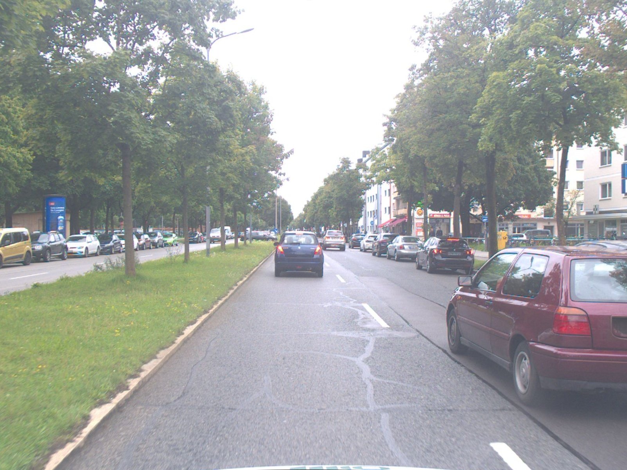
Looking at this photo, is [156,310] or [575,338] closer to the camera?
[575,338]

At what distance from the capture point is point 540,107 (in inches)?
837

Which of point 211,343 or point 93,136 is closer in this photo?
point 211,343

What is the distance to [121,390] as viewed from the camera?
18.3 feet

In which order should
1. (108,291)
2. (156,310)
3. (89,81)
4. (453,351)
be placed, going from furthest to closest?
1. (108,291)
2. (89,81)
3. (156,310)
4. (453,351)

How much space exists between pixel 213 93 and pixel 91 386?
11.0 metres

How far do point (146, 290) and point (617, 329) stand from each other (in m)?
11.0

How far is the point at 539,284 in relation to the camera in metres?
6.19

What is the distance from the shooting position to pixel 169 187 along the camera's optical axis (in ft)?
73.5

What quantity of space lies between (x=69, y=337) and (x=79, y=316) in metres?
2.28

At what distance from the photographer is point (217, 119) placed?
53.6 feet

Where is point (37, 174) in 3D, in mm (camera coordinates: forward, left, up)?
(47900, 21045, 4371)

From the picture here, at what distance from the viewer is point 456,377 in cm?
681

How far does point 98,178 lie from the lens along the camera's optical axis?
1656 cm

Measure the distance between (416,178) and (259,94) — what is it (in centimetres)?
1398

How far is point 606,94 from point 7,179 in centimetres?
3472

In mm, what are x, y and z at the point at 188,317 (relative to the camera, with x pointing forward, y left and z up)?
(9686, 1913, -1201)

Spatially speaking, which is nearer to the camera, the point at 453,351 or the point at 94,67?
the point at 453,351

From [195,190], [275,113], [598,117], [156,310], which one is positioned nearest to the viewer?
[156,310]

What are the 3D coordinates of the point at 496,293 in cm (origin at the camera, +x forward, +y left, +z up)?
(698, -201, -61)

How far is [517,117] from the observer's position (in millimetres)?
18347

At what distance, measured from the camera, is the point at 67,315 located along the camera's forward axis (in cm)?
968

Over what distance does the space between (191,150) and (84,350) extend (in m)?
9.57
